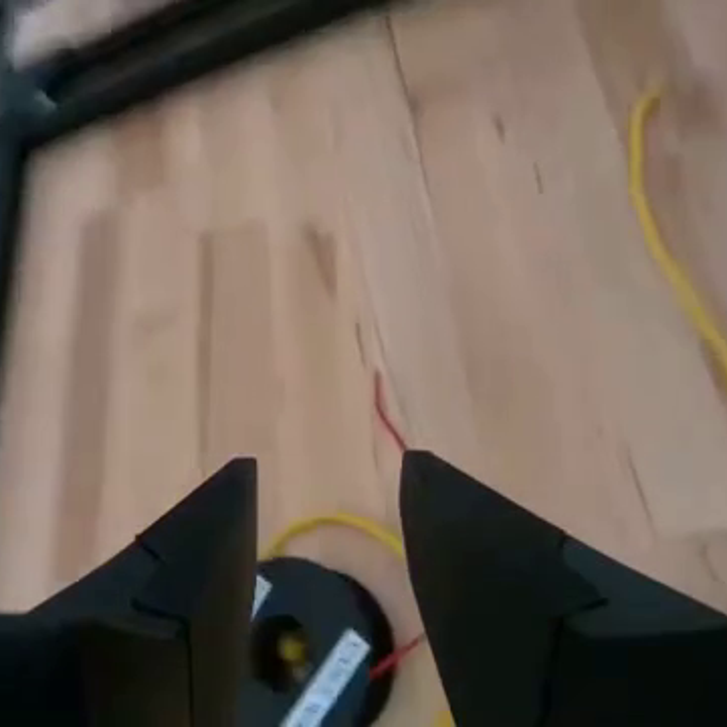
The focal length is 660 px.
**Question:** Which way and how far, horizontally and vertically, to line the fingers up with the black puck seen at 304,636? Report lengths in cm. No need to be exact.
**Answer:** 0 to the left, then 11 down

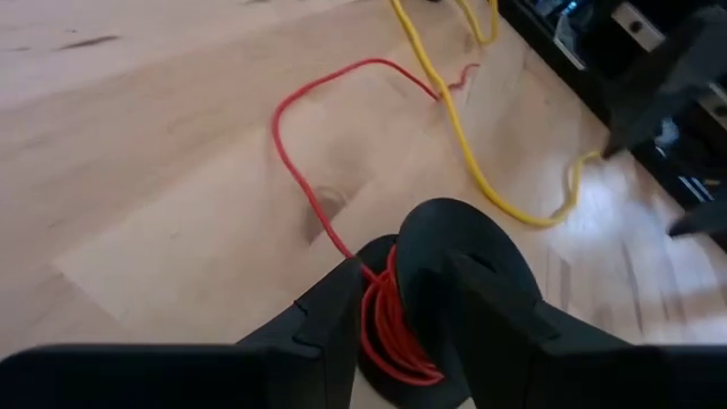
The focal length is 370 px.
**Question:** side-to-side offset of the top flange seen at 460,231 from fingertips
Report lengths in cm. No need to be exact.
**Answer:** 2 to the right

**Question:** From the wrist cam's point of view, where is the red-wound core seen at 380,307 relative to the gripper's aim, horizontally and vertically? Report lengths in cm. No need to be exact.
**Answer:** 1 to the left, then 1 down

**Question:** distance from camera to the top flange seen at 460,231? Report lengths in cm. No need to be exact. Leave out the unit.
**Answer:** 12

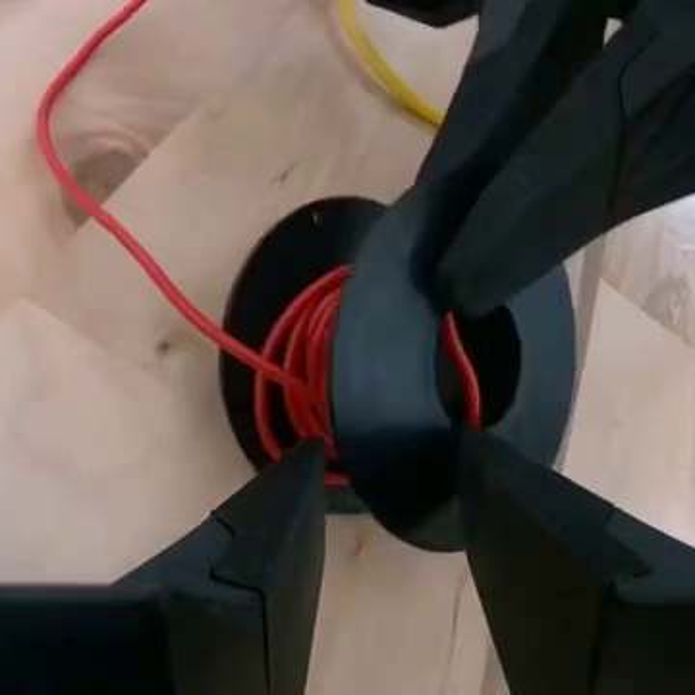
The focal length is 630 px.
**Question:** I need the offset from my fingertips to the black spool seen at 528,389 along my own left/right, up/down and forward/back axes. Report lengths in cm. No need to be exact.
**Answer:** 3 to the right, then 1 up, then 2 forward

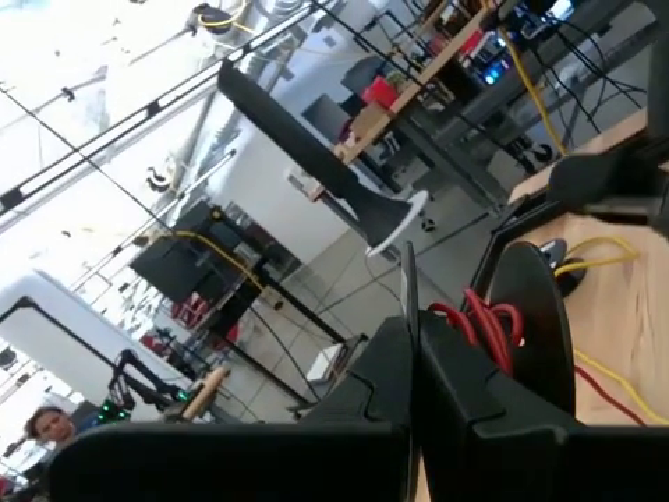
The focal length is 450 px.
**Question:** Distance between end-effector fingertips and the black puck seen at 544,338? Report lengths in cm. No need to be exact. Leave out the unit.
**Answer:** 4

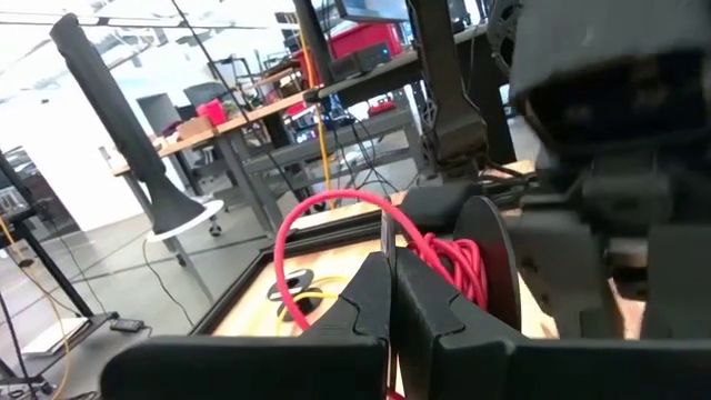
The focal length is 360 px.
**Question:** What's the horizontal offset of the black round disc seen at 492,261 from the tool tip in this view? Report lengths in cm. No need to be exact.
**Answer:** 3 to the right

